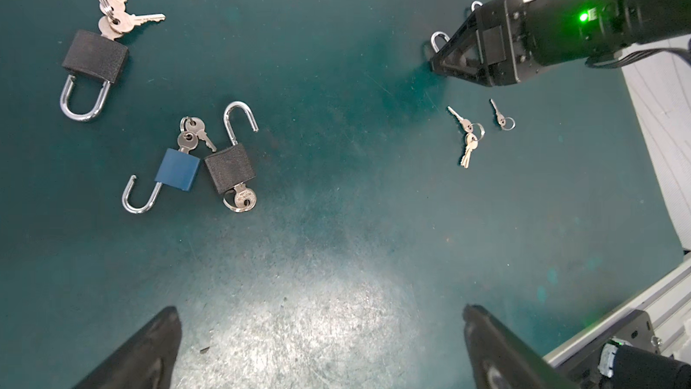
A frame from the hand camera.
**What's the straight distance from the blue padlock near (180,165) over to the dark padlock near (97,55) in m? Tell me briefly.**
approx 0.091 m

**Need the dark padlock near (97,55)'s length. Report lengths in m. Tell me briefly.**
0.058 m.

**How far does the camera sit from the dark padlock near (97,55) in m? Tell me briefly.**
0.205 m, roughly.

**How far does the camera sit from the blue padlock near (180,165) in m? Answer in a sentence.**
The blue padlock near (180,165) sits about 0.214 m away.

